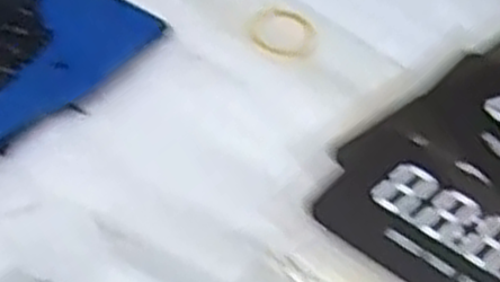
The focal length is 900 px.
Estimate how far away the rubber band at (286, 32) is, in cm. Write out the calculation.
Opposite edges: (248, 33), (316, 33)
Physical size: about 3.0 cm
Size in pixels = 316 - 248 = 68 px
Depth = focal length * physical size / size in pixels = 900 * 3.0 / 68 = 39.7 cm
